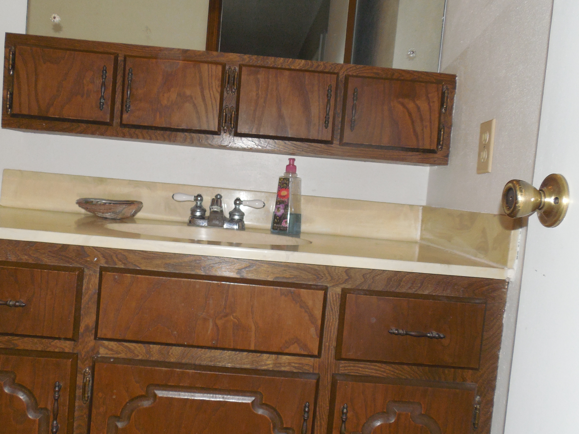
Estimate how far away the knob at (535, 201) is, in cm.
73.7
